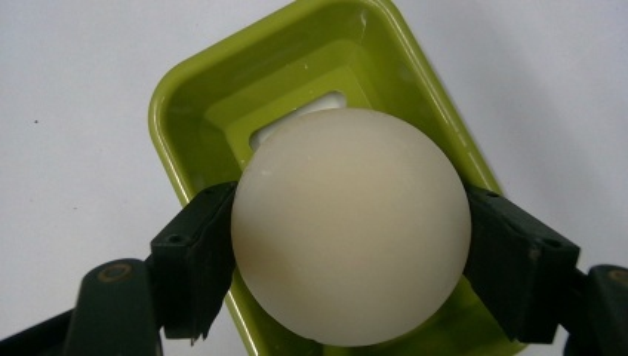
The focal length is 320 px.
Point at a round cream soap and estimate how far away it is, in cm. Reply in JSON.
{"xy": [351, 218], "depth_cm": 7.3}
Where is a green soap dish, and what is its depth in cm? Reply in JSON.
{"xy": [332, 48], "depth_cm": 12.3}
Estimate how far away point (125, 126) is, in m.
0.148
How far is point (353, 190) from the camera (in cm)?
7.3
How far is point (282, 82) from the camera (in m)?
0.128
